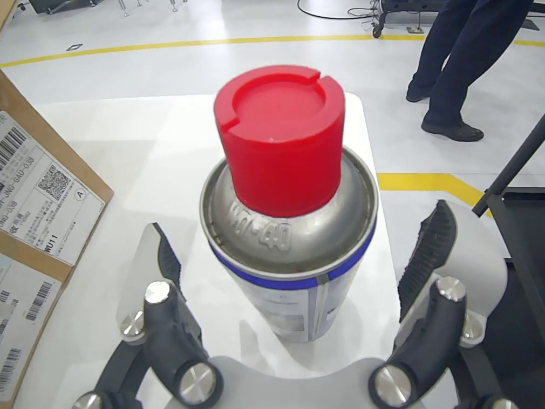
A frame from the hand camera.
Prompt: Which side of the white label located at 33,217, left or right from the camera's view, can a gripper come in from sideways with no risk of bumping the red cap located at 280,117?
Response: Left

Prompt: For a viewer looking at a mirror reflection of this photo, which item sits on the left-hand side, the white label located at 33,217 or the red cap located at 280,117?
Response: The red cap

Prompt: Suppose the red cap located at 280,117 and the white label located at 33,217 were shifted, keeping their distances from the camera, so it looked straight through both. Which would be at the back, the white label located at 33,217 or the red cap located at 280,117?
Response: The white label

